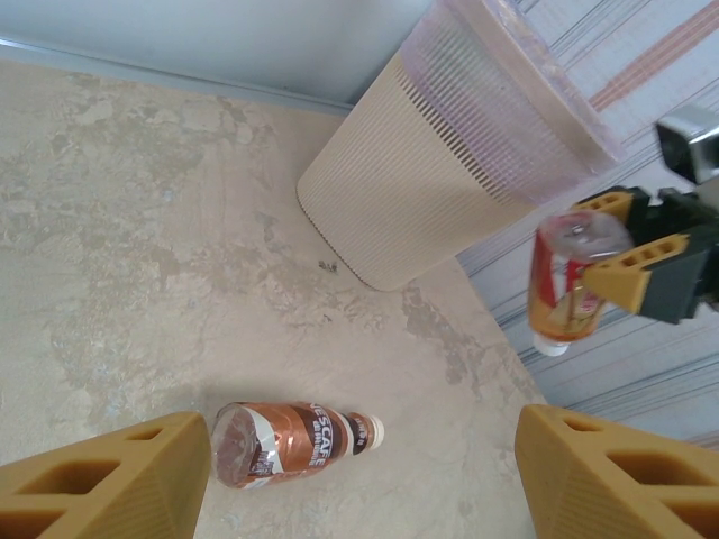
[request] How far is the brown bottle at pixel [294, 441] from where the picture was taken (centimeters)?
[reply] That's 31.1 cm.
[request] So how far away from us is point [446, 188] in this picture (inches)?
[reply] It's roughly 16.6 in from the lens.
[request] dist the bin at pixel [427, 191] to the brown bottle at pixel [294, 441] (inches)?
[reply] Straight line: 10.2 in.
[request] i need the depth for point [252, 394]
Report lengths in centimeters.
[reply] Point [252, 394] sits about 37.8 cm away.
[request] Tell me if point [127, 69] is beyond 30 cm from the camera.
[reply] yep
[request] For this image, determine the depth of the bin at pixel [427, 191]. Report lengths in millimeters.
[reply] The camera is 432 mm from the bin at pixel [427, 191].
